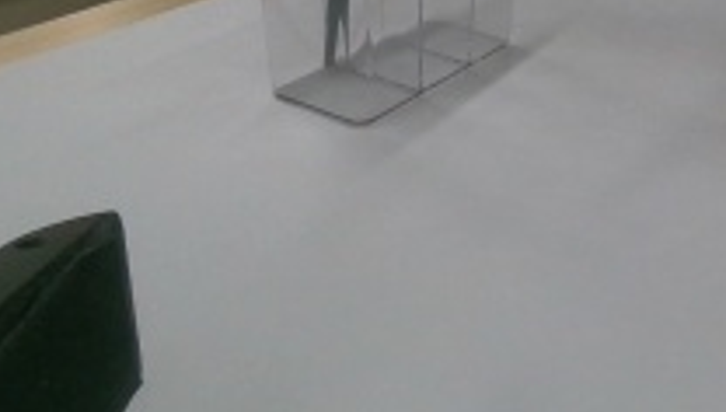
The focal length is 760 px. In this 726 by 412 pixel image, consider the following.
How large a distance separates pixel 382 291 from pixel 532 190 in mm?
81

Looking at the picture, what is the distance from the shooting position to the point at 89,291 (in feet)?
0.254

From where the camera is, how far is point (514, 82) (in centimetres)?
36.9

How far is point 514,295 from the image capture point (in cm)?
23.8

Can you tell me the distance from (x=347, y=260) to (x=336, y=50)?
110mm

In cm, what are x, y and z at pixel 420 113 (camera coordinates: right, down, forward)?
(2.7, -4.2, 34.4)

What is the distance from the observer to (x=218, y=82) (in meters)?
0.379

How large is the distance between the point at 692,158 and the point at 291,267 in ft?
0.560

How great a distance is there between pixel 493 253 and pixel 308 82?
0.132m

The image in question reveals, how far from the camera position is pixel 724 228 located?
26.2 cm

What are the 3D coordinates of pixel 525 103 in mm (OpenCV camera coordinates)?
(77, -48, 349)

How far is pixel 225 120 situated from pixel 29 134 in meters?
0.083

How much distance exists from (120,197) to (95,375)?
227mm

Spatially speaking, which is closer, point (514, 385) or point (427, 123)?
point (514, 385)

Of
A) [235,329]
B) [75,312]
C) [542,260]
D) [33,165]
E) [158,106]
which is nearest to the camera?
[75,312]

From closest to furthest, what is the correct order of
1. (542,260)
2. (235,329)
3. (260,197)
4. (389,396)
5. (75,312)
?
(75,312), (389,396), (235,329), (542,260), (260,197)

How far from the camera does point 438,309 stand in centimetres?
23.5

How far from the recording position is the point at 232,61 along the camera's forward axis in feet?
1.314

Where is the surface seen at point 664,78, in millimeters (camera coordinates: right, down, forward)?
(151, -64, 366)

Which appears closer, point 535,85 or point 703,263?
point 703,263

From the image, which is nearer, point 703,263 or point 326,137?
point 703,263

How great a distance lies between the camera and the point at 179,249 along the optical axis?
266 millimetres

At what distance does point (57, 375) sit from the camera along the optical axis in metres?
0.073
